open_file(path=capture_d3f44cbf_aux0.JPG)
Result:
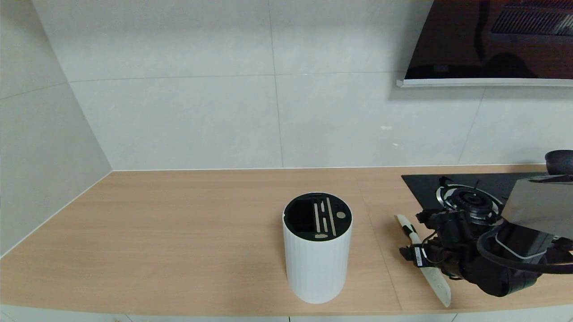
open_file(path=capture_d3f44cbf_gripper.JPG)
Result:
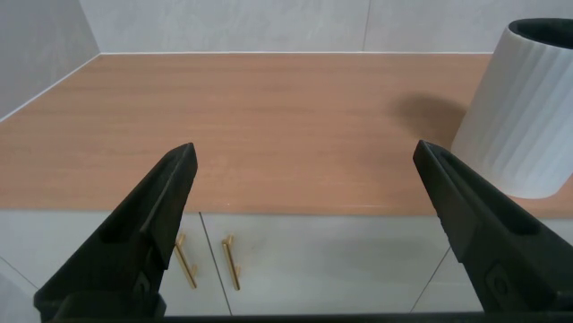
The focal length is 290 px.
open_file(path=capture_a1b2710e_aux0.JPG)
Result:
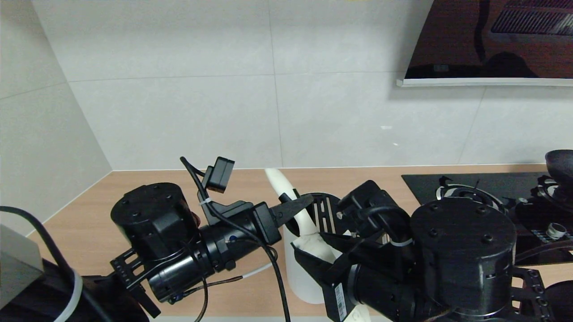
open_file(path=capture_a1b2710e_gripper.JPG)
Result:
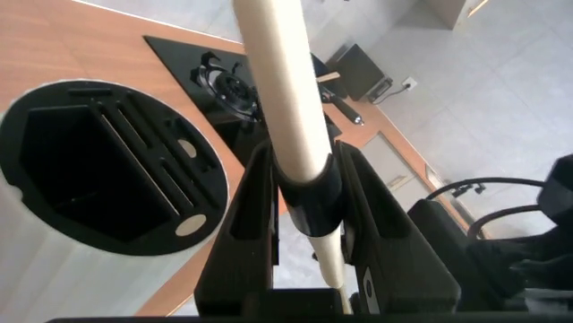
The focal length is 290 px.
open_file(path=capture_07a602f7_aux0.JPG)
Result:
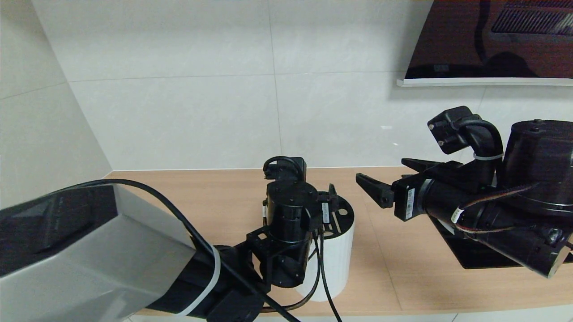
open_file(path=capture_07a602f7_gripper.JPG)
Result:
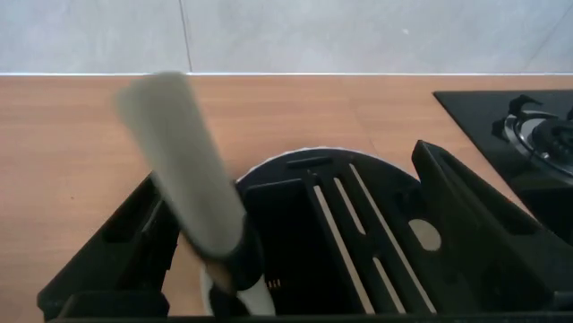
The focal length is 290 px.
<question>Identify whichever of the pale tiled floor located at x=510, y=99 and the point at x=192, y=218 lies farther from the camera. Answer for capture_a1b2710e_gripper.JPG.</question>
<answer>pale tiled floor located at x=510, y=99</answer>
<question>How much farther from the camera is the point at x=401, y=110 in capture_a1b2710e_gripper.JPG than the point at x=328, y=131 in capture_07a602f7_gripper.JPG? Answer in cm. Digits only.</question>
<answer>176.5</answer>
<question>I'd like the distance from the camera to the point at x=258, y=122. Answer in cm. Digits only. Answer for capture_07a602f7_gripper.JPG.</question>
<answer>48.9</answer>
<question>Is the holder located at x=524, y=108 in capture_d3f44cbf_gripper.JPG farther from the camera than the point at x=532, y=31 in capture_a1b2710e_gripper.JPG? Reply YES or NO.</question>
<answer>NO</answer>
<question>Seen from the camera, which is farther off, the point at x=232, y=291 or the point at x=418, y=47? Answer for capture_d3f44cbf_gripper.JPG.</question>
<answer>point at x=418, y=47</answer>
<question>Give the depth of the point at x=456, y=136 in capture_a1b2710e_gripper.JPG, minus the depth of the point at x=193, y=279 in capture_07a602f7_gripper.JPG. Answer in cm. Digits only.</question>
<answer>182.0</answer>
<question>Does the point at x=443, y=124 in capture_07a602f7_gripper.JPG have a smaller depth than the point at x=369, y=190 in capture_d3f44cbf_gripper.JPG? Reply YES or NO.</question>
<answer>NO</answer>
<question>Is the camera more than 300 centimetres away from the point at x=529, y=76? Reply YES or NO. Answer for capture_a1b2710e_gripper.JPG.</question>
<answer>NO</answer>
